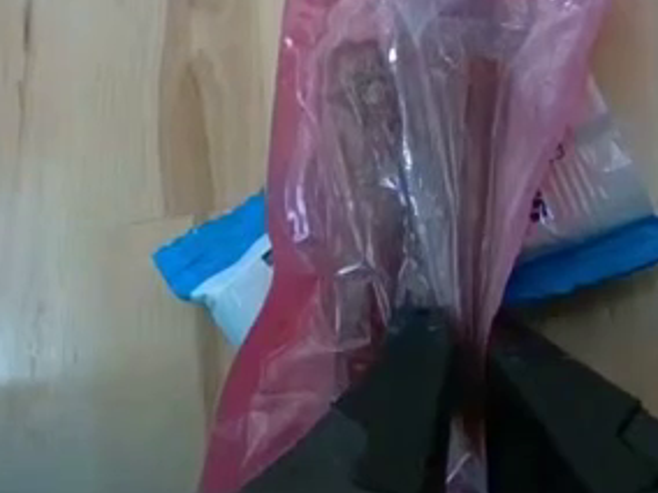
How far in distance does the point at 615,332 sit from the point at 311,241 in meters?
0.05

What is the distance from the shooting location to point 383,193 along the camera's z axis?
105mm

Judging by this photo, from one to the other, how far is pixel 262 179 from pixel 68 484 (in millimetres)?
68

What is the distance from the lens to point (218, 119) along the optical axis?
148 millimetres

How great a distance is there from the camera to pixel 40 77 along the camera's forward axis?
0.17 metres

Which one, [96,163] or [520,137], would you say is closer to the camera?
[520,137]

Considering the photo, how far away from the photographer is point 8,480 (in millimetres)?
151

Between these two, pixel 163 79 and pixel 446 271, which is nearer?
pixel 446 271

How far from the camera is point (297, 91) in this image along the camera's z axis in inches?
4.48

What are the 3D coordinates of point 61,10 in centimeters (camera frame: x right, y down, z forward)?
(-5.8, -5.2, 16.7)

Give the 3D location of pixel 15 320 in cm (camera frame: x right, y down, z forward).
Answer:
(-6.3, 1.5, 15.7)

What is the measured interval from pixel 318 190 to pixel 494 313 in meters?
0.03

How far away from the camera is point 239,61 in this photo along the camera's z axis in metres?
0.15

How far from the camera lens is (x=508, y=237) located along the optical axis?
3.76 inches

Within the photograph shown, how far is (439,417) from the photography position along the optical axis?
7.6cm

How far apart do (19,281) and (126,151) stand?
0.03m

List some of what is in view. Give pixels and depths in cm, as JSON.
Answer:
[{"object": "blue-and-white bar", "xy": [578, 241], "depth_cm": 10.5}, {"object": "pink packet", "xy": [425, 186], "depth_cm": 10.2}]

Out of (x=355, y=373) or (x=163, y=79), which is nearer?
(x=355, y=373)
